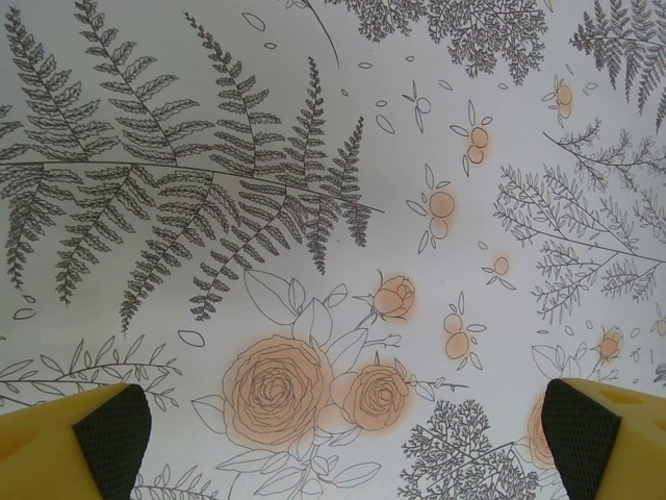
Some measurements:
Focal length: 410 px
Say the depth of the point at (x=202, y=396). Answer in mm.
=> roughly 134 millimeters
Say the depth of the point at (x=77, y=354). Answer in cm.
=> roughly 12.0 centimeters
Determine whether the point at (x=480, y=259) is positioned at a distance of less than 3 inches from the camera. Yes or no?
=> no
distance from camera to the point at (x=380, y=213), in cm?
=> roughly 16.0 centimeters
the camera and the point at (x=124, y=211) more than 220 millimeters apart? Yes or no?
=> no
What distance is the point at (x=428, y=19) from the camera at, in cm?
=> roughly 16.9 centimeters
